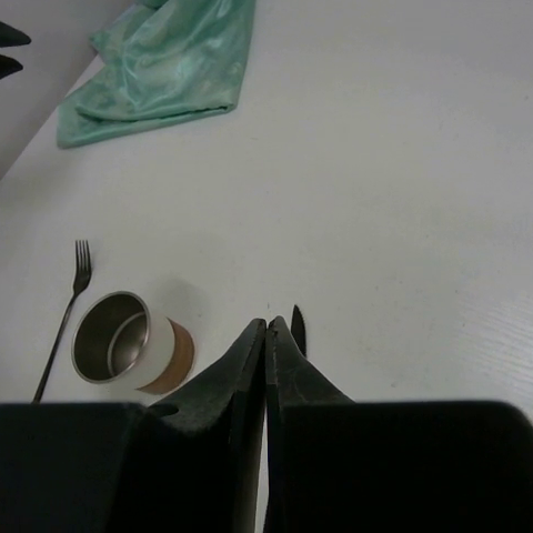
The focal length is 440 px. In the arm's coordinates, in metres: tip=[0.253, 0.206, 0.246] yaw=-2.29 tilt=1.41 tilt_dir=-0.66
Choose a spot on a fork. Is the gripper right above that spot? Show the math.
Fork: at (82, 278)
Going straight down, the gripper lands at: (383, 434)
Offset right in the image ≈ -0.322 m
Offset up in the image ≈ 0.192 m
Image right, in the arm's axes = (cos(yaw), sin(yaw)) = (cos(-2.29), sin(-2.29)) = (-0.659, -0.752)
Image up, in the arm's axes = (-sin(yaw), cos(yaw)) = (0.752, -0.659)
Move = offset right · image right + offset up · image up = -0.322 · (-0.659, -0.752) + 0.192 · (0.752, -0.659) = (0.357, 0.116) m
Goal = tip + move = (0.253, 0.206) + (0.357, 0.116) = (0.610, 0.322) m
Distance to move = √(0.357² + 0.116²) = 0.375 m
Lined up (within 0.02 m)? 0.375 ≥ 0.02, so no
